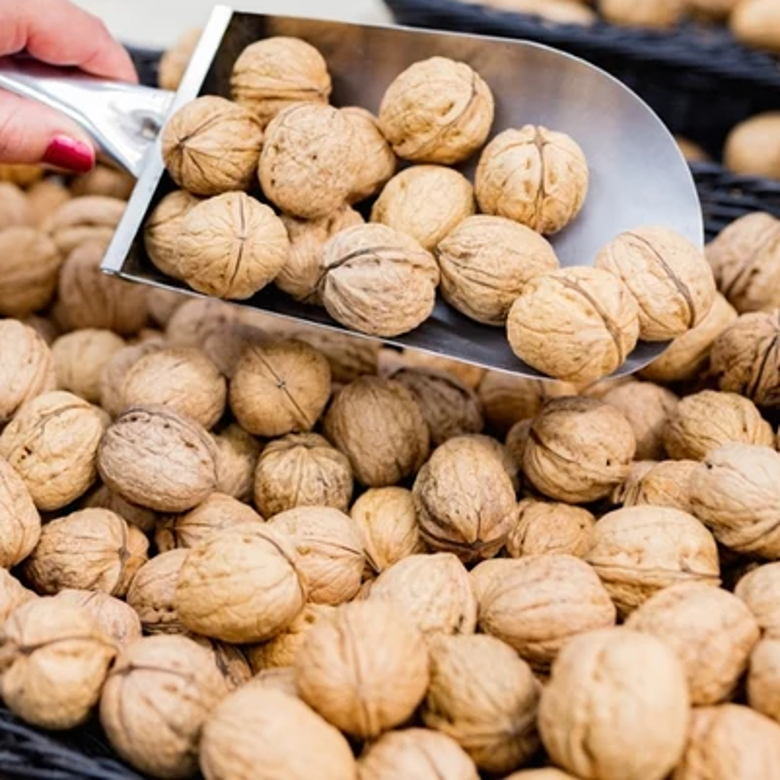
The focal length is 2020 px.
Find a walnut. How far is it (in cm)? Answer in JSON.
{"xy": [362, 668], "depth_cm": 53.2}
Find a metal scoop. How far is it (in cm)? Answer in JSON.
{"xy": [364, 76], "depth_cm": 68.5}
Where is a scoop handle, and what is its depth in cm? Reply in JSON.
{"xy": [86, 104], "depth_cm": 68.1}
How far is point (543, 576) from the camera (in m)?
0.565
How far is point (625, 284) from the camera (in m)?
0.604
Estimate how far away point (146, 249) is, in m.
0.650
